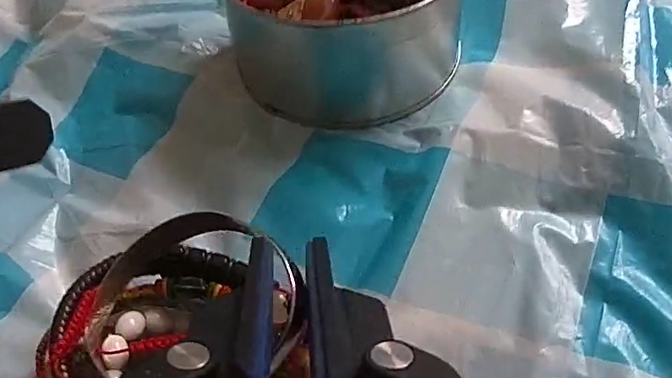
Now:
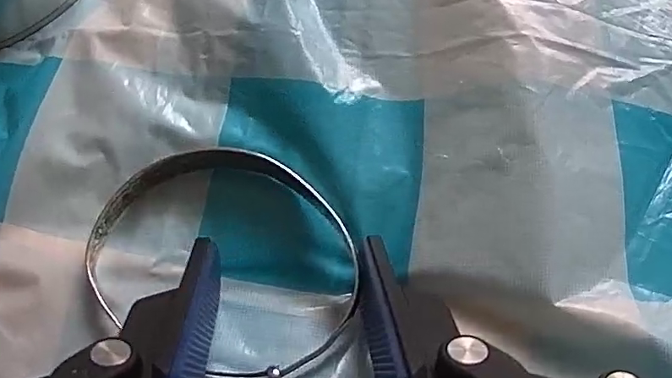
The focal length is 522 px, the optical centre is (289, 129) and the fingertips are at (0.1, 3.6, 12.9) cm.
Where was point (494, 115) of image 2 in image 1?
out of view
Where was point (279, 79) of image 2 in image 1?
[647, 201]
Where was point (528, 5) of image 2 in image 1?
out of view
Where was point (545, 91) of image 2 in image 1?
out of view
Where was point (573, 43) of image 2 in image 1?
out of view
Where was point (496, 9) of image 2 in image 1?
out of view
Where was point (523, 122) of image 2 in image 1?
out of view
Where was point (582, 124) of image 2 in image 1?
out of view
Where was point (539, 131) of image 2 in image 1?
out of view
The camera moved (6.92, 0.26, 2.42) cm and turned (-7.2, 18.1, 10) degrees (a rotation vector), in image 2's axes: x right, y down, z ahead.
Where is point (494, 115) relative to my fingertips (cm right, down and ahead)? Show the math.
Match in image 1: out of view, so can't triangulate
Depth by eye ≈ 11.9 cm
Right of the camera ≈ 4.9 cm
Down from the camera ≈ -0.3 cm
From the fingertips = (right, down, depth) − fingertips = (4.9, -0.3, 11.9) − (0.1, 3.6, 12.9) = (4.8, -3.9, -1.0) cm
Between the fingers? no
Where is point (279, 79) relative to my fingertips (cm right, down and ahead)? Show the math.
Match in image 1: (647, 201)
Lens distortion: too large to triangulate
Depth by eye ≈ 13.8 cm
Right of the camera = (x − centre x) × depth / focal length = (279 − 289) × 13.8 / 522 = -0.3 cm
Down from the camera = (y − centre y) × depth / focal length = (79 − 129) × 13.8 / 522 = -1.3 cm
From the fingertips = (right, down, depth) − fingertips = (-0.3, -1.3, 13.8) − (0.1, 3.6, 12.9) = (-0.4, -4.9, 0.9) cm
Between the fingers? no
